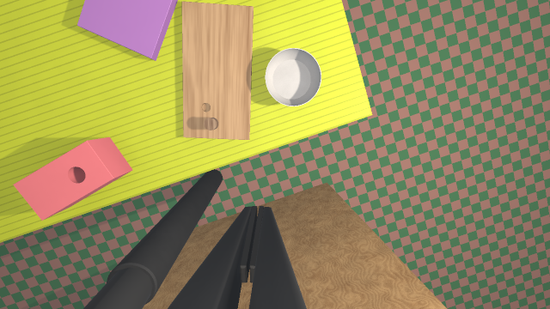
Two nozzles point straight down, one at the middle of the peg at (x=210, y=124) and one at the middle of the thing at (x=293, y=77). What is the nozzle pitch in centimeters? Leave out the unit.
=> 15.3
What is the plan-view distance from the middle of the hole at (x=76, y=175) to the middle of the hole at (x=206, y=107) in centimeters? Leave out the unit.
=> 21.4
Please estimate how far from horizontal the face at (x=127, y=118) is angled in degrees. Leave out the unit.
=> 0
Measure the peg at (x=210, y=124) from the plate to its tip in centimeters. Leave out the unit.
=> 2.0
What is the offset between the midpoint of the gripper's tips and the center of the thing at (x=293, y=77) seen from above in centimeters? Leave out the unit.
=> 11.2
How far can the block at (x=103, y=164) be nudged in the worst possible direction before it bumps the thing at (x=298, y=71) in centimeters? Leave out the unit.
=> 27.4
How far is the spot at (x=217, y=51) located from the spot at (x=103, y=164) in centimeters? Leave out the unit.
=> 25.0
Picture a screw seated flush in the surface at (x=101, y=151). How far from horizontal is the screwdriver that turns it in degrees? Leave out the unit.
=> 0
